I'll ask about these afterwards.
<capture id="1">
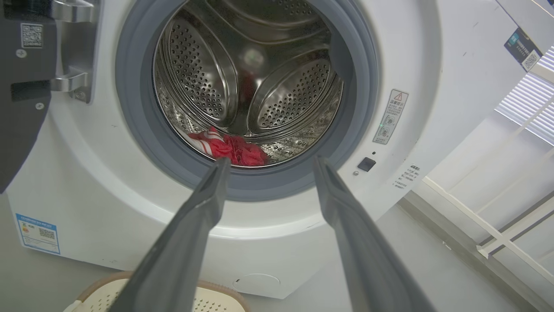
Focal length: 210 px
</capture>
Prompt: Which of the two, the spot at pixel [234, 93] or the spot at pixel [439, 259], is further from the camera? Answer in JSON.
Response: {"estimate": "spot at pixel [439, 259]"}

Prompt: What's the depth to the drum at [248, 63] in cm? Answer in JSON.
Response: {"estimate_cm": 62.1}

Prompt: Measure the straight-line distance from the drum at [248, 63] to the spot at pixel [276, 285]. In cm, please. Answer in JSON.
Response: {"estimate_cm": 60.2}

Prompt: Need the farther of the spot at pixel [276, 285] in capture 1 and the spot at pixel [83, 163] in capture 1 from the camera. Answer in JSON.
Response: {"estimate": "spot at pixel [276, 285] in capture 1"}

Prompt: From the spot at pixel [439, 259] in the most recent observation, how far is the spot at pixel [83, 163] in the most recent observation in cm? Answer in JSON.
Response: {"estimate_cm": 161.5}

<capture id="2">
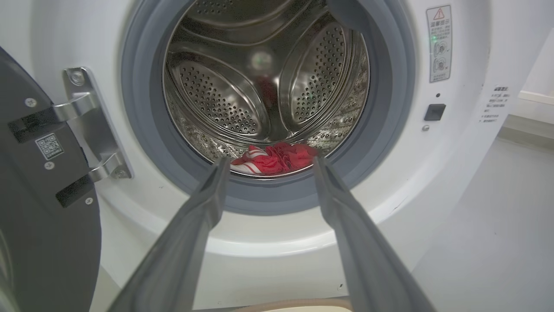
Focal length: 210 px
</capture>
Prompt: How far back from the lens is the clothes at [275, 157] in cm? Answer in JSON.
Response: {"estimate_cm": 44.2}

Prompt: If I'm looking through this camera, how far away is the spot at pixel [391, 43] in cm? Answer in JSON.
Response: {"estimate_cm": 22.3}

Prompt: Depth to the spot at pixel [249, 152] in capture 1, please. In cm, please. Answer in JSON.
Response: {"estimate_cm": 48.9}

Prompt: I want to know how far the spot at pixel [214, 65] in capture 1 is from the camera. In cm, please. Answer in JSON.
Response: {"estimate_cm": 62.1}

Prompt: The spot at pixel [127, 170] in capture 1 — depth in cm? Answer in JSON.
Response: {"estimate_cm": 33.3}

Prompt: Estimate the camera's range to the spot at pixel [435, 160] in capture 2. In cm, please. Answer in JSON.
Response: {"estimate_cm": 30.3}

